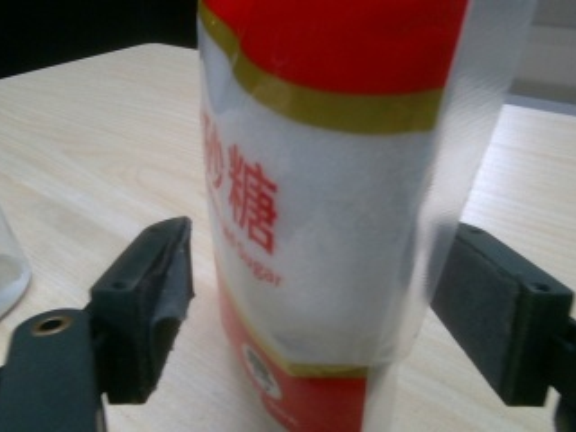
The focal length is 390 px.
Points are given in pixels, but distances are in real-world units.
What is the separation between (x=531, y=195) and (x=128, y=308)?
306 millimetres

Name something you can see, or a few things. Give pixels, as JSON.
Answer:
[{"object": "upright red-and-white sugar pouch", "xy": [324, 189]}]

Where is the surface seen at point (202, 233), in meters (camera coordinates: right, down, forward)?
(-0.056, 0.011, 0.255)

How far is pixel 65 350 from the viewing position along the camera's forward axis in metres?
0.059

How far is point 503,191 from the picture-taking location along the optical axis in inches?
11.59

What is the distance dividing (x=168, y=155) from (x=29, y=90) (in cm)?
28.0

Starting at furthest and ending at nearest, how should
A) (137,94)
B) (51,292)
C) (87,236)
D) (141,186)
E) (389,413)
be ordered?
(137,94) → (141,186) → (87,236) → (51,292) → (389,413)

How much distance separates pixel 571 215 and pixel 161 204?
0.285 meters

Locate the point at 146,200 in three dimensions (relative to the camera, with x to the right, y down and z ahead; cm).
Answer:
(-10.4, -1.1, 28.3)

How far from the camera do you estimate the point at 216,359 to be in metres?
0.181

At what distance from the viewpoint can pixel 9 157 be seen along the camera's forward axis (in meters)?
0.337

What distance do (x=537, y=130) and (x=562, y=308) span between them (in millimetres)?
377

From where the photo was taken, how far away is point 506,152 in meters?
0.343

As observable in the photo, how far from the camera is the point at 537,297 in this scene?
0.066m

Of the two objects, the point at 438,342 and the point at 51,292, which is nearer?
the point at 438,342

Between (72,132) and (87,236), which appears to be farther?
(72,132)

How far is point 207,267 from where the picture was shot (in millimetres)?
229

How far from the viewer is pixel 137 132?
1.242ft
